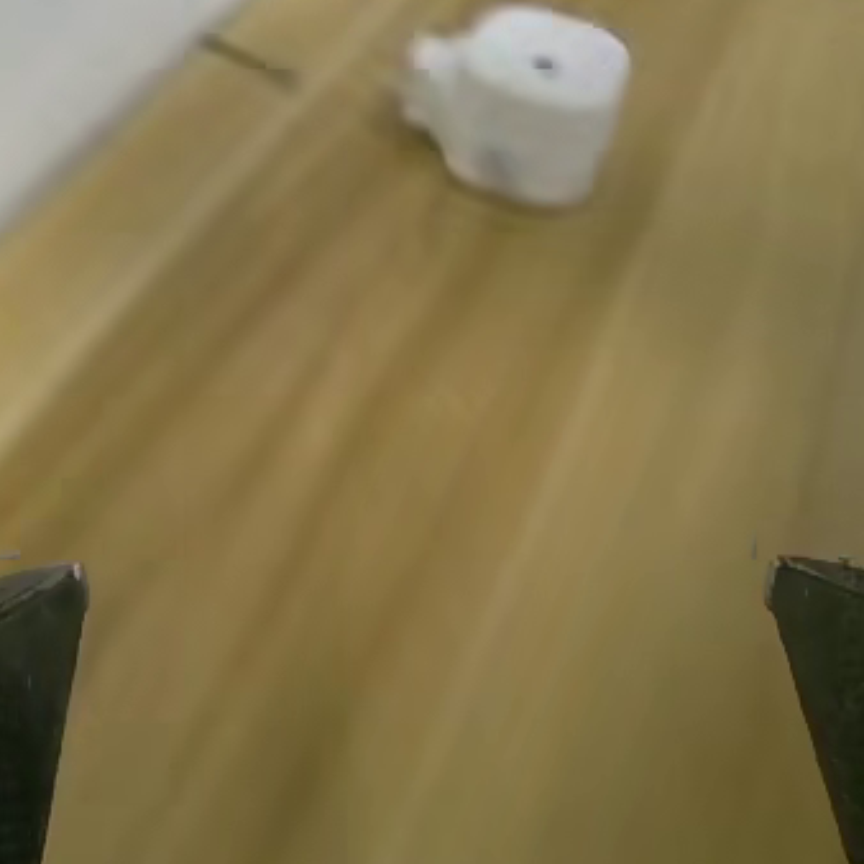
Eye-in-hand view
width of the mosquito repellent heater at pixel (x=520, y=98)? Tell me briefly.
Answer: The width of the mosquito repellent heater at pixel (x=520, y=98) is 0.078 metres.
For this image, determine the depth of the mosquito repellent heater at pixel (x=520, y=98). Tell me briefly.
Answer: From the lens, the mosquito repellent heater at pixel (x=520, y=98) is about 0.327 metres away.
